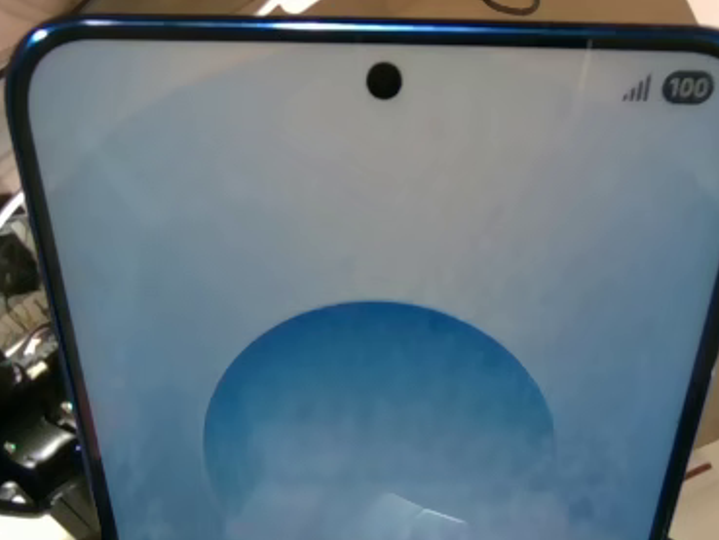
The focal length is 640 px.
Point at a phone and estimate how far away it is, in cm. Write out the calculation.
Location: (392, 225)
Endpoints: (63, 354), (714, 357)
Size in the image = sqrt((714 - 63)**2 + (357 - 354)**2) = 651 px
True size ~ 7.6 cm
Depth = focal length * true size / size in the image = 640 * 7.6 / 651 = 7.5 cm
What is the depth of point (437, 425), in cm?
7.7
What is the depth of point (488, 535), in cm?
8.4
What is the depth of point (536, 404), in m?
0.075
